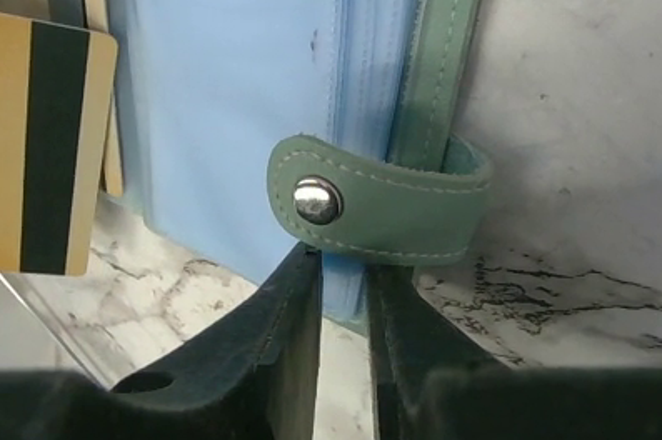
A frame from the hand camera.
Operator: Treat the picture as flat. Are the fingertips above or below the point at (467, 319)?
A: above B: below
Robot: A
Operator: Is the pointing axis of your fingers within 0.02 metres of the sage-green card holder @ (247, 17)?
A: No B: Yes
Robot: A
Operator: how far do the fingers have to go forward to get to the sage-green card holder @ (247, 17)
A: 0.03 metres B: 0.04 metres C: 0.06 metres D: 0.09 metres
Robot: A
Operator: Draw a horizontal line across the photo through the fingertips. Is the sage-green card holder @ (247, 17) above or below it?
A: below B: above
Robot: B
